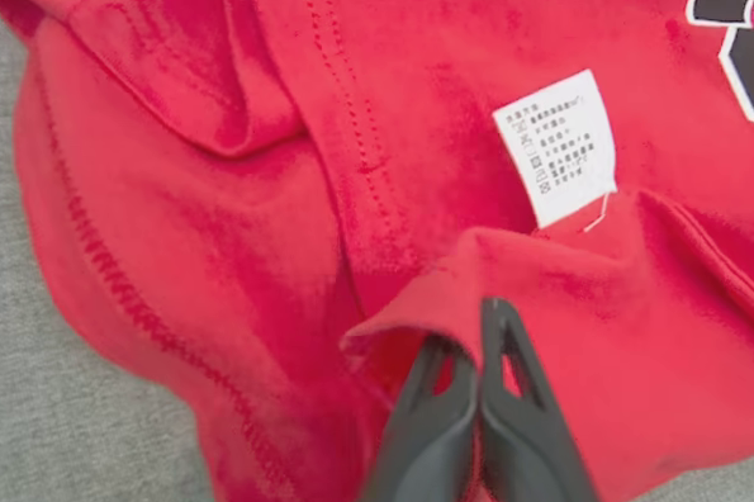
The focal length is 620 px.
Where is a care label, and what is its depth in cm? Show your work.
Location: (558, 147)
Endpoints: (540, 90), (587, 203)
Apparent size = √((587 − 540)² + (203 − 90)²) = 122 px
Actual size ≈ 3.1 cm
Depth = focal length × actual size ÷ apparent size = 620 × 3.1 ÷ 122 = 15.8 cm
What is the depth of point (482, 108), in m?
0.16
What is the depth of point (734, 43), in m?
0.20
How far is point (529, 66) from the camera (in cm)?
17.4
